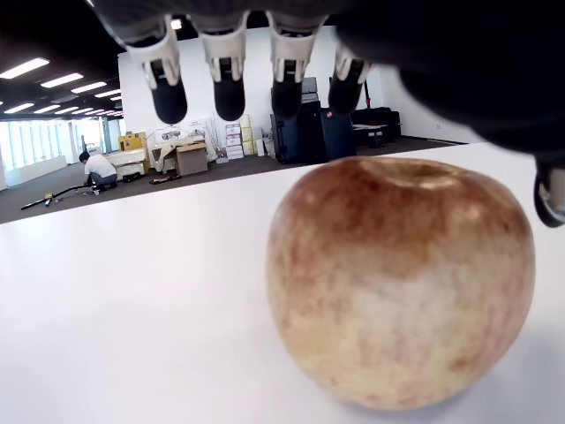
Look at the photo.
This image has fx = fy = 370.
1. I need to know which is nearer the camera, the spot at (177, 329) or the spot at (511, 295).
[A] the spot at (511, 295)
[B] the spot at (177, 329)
A
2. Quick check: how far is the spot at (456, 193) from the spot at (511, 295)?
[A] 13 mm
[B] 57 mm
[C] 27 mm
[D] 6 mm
C
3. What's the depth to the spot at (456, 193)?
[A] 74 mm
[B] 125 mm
A
